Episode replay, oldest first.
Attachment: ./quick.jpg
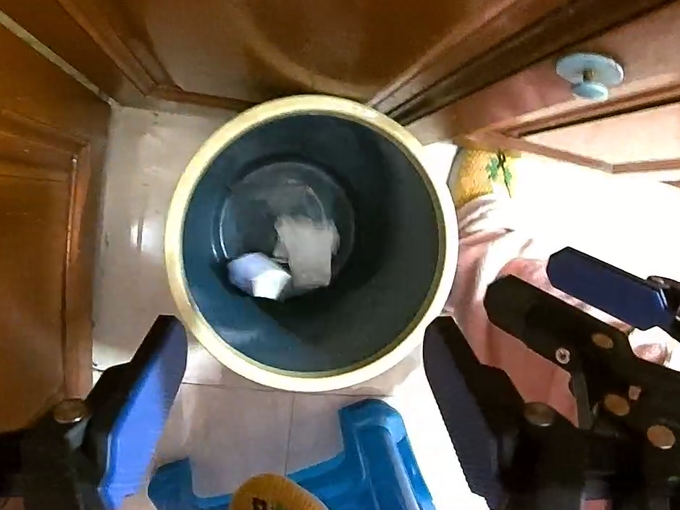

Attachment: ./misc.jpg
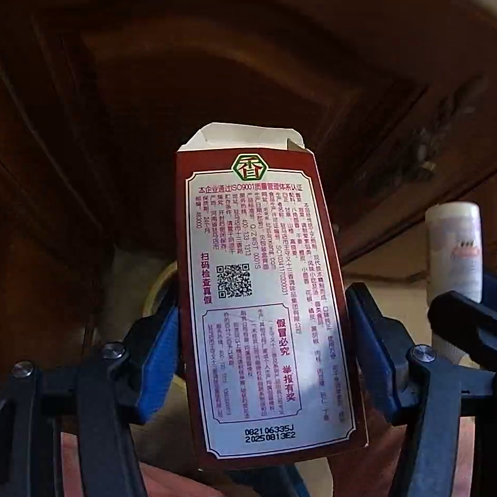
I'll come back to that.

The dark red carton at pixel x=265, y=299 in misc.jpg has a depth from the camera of 95 mm.
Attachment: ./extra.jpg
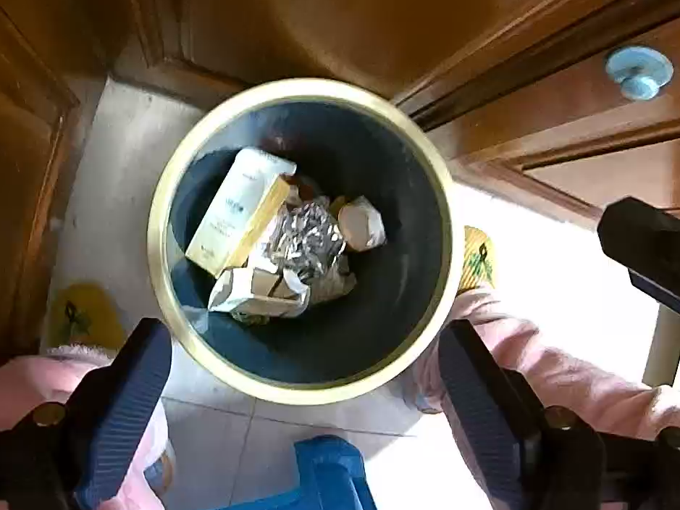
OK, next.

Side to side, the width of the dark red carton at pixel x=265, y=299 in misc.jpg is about 52 mm.
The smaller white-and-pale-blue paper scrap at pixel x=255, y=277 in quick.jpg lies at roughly 512 mm from the camera.
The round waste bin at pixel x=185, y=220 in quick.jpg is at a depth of 352 mm.
